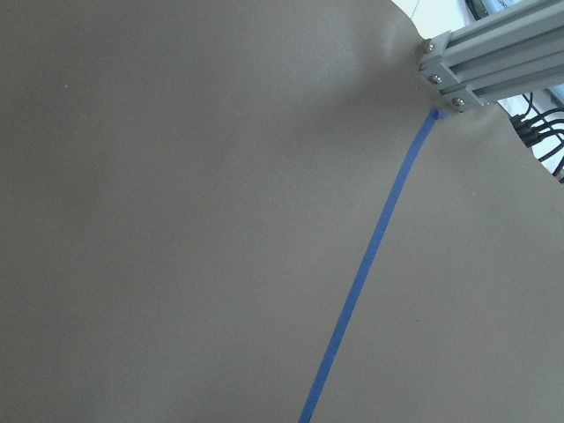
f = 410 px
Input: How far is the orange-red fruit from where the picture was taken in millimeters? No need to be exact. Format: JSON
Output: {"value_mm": null}
Input: For this image, is the aluminium post less than 600mm away from the camera? Format: JSON
Output: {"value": true}
